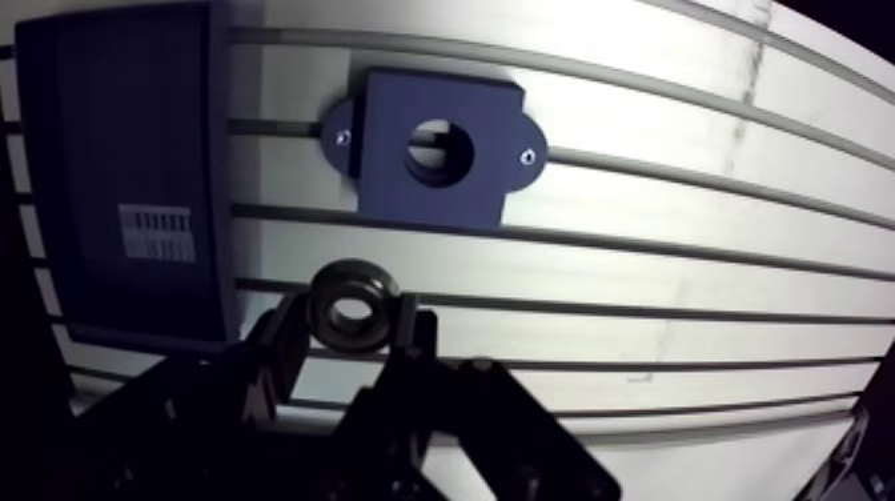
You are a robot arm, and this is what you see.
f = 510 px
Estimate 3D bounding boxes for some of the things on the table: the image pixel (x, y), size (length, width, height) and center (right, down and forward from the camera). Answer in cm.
- blue bearing housing block: [492, 149]; [11.5, 7.6, 2.3]; [-0.6, -5.3, 25.5] cm

